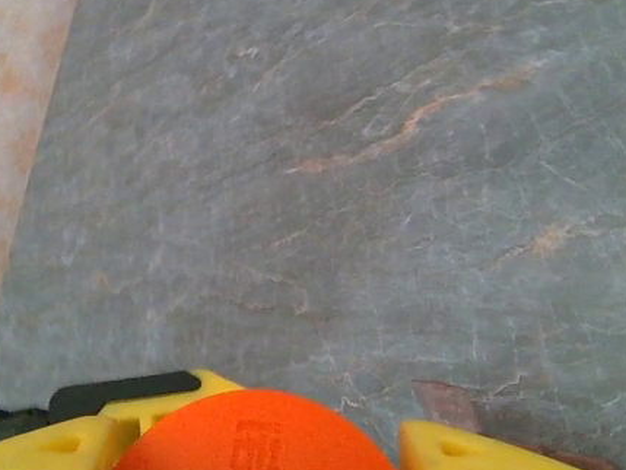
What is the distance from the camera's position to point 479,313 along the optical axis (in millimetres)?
328

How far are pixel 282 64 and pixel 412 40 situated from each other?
0.108 meters

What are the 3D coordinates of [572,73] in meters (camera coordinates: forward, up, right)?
(0.328, 0.090, 0.144)

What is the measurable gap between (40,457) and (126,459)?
0.011 m

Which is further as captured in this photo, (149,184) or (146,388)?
(149,184)

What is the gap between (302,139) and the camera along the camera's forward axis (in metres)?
0.420

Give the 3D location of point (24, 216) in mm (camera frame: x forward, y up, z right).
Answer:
(607, 20, -321)

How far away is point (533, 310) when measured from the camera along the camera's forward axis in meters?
0.314

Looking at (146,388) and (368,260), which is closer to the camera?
(146,388)

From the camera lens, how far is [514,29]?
0.350 meters

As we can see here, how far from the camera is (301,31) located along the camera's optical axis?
1.449ft

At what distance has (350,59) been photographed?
410 mm

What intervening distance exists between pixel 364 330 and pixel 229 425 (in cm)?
29.1

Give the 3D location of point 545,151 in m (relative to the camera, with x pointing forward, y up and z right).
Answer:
(0.327, 0.047, 0.128)

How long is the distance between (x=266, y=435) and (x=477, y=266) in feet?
0.905

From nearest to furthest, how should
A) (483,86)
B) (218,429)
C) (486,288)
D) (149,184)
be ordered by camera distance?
(218,429) < (486,288) < (483,86) < (149,184)

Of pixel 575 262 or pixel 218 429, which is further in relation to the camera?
pixel 575 262

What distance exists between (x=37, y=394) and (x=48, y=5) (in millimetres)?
473

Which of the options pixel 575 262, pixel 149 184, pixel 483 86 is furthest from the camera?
pixel 149 184

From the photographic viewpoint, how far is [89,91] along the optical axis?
1.921ft

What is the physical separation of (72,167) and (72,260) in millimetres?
102

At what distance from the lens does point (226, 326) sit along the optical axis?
422 millimetres

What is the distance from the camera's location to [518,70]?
0.344m
